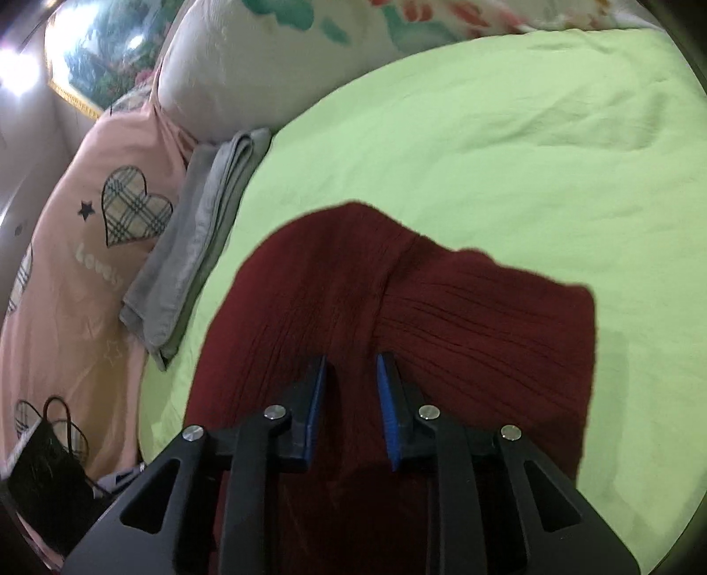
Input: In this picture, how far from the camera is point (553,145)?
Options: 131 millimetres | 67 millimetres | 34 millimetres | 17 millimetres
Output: 131 millimetres
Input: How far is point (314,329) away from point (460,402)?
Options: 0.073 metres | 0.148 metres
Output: 0.073 metres
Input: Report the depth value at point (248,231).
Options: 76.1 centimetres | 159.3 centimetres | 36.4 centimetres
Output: 36.4 centimetres
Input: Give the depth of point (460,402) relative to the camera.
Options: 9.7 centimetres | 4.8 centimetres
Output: 9.7 centimetres
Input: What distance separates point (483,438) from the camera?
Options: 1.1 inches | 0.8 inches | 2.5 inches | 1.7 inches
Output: 2.5 inches
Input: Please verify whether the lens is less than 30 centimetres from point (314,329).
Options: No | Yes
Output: Yes
